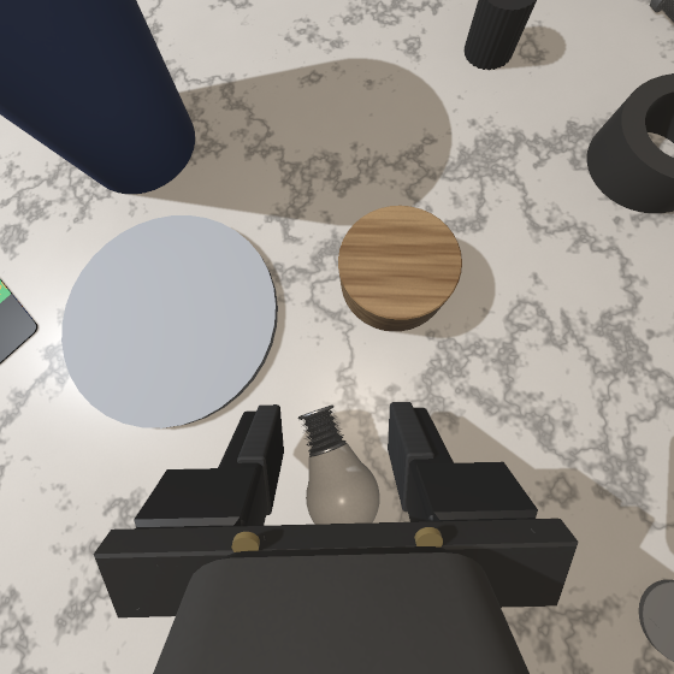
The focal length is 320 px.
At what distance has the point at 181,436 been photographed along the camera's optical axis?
0.13 m

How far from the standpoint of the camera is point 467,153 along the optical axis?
14.5cm

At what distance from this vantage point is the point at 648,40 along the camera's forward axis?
151 mm

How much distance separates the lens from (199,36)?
0.556 feet

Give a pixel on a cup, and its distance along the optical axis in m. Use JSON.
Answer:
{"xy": [94, 90], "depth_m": 0.104}

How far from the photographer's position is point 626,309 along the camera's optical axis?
12.6 cm

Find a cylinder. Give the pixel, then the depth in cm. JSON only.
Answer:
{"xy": [398, 267], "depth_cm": 11.4}

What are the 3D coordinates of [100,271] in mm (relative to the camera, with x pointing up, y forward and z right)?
(29, 140, -104)

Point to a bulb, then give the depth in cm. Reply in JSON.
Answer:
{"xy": [336, 476], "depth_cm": 10.0}

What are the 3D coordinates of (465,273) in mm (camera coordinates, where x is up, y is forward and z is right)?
(26, 133, 54)

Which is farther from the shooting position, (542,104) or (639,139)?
(542,104)

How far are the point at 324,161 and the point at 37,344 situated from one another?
0.15 metres

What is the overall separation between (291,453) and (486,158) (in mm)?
153

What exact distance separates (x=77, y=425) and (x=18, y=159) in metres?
0.14

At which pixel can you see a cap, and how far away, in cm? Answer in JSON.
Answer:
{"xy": [496, 31], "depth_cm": 13.8}

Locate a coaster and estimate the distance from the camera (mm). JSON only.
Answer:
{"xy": [169, 321], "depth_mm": 133}

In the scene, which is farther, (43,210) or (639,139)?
(43,210)

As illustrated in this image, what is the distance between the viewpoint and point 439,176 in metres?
0.14

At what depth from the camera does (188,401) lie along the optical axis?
0.13 m

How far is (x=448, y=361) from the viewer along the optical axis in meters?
0.13

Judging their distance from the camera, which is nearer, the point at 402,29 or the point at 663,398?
the point at 663,398
